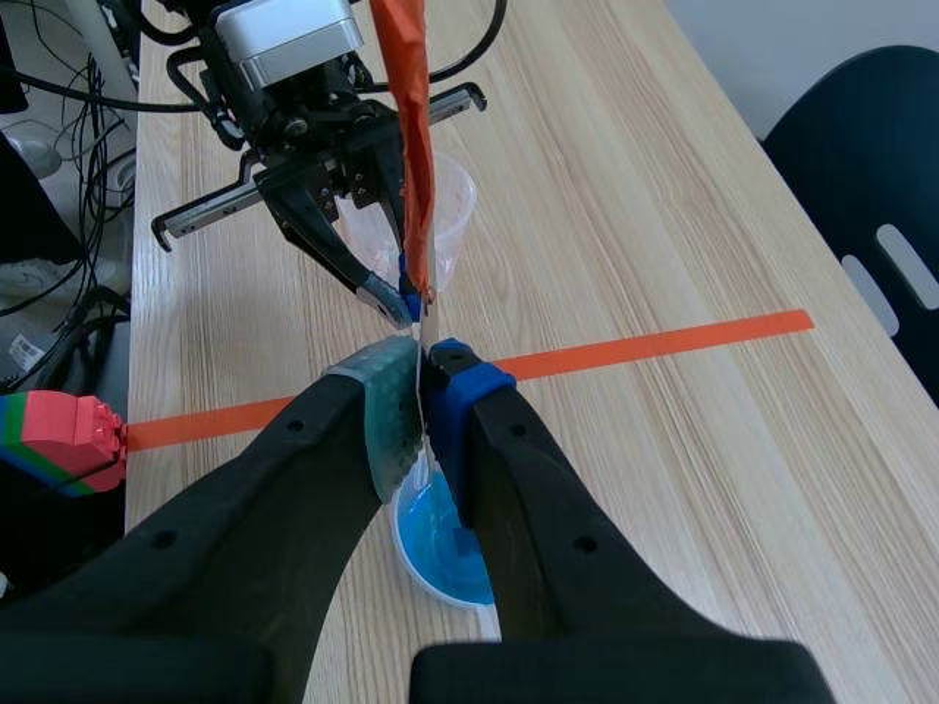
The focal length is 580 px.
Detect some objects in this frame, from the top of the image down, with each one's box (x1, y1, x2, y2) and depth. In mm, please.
- black chair: [763, 47, 939, 403], 619 mm
- clear plastic cup: [337, 153, 477, 290], 430 mm
- orange tape strip: [128, 309, 814, 452], 396 mm
- red toy brick: [21, 392, 126, 491], 349 mm

